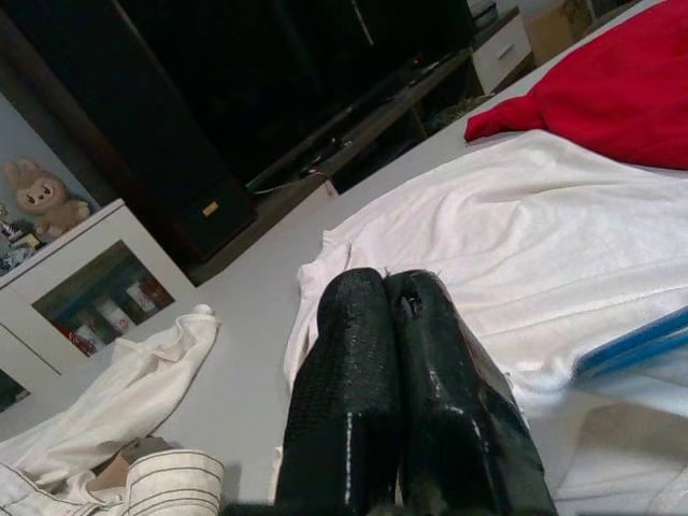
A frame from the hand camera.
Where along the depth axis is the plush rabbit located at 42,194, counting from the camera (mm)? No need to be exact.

About 1244 millimetres

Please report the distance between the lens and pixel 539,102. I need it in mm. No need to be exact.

About 550 millimetres

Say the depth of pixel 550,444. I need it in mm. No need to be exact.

About 212 millimetres

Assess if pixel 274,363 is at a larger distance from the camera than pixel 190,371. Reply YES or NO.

NO

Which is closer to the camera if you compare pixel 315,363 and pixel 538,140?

Pixel 315,363

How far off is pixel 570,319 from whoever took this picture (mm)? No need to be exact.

About 269 millimetres

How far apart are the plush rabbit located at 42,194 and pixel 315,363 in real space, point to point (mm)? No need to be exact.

About 1489 millimetres

